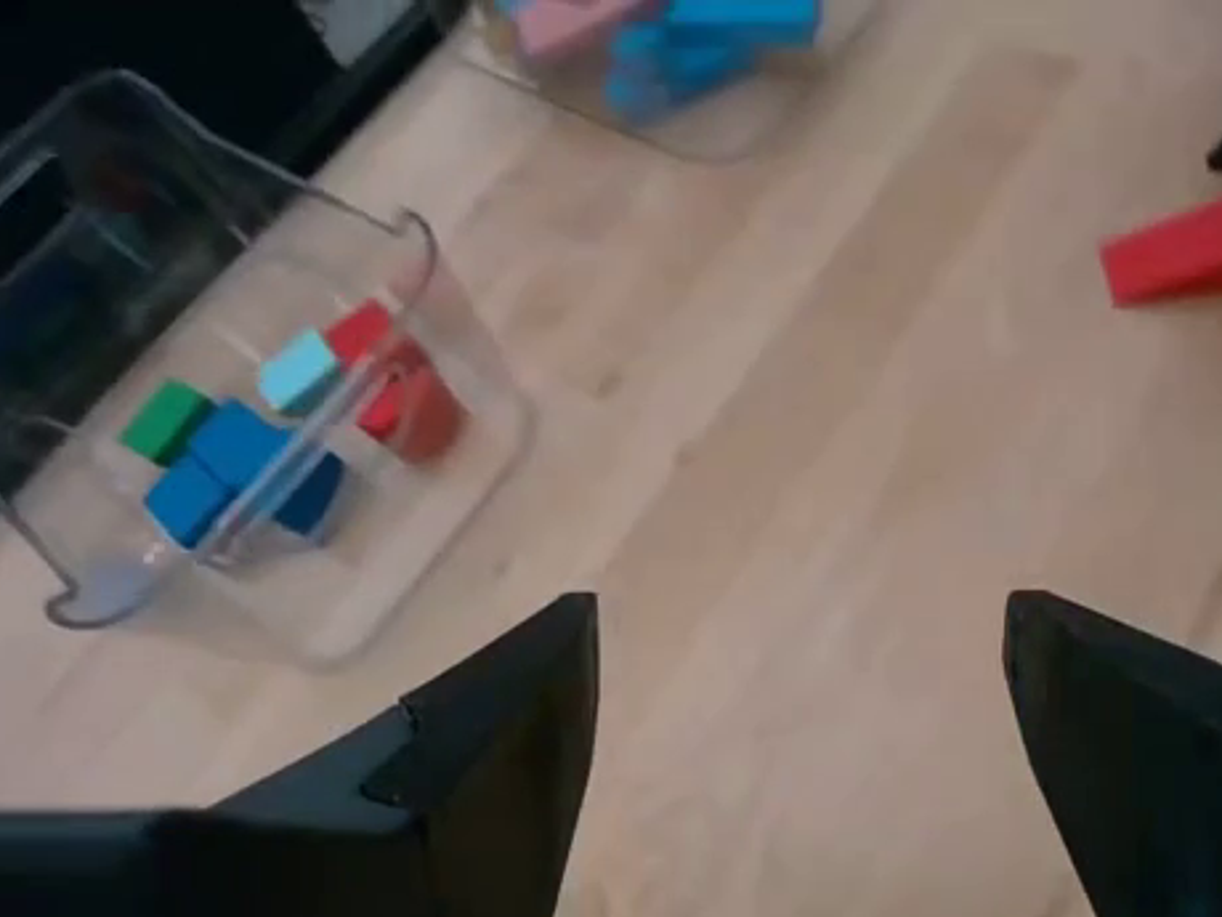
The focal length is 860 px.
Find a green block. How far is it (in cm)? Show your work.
Pixel: (179, 407)
Endpoints: (143, 455), (192, 389)
Size in the image = √((192 − 143)² + (455 − 389)²) = 82 px
Physical size ≈ 3.7 cm
Depth = focal length × physical size ÷ size in the image = 860 × 3.7 ÷ 82 = 38.8 cm
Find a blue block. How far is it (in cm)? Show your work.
Pixel: (189, 495)
Endpoints: (164, 528), (209, 472)
Size in the image = √((209 − 164)² + (528 − 472)²) = 72 px
Physical size ≈ 3.2 cm
Depth = focal length × physical size ÷ size in the image = 860 × 3.2 ÷ 72 = 38.2 cm
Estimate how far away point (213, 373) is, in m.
0.435
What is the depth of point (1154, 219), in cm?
35.3
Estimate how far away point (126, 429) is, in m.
0.433
